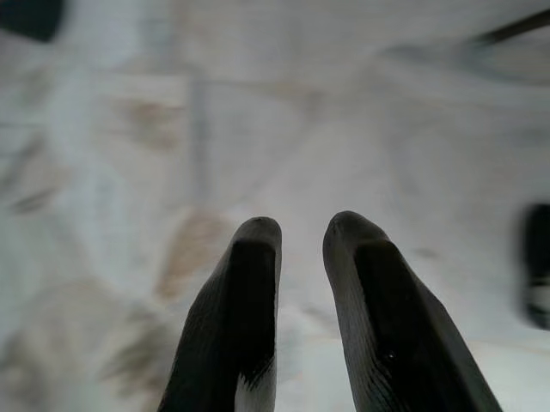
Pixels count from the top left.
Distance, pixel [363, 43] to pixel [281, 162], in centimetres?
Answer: Around 32.9 cm, point to point.
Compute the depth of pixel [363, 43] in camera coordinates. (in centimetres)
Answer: I'd say 80.0 cm.
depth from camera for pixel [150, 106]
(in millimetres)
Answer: Pixel [150, 106] sits about 1004 mm away.
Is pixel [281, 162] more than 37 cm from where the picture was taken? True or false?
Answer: true
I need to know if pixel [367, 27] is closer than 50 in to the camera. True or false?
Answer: true
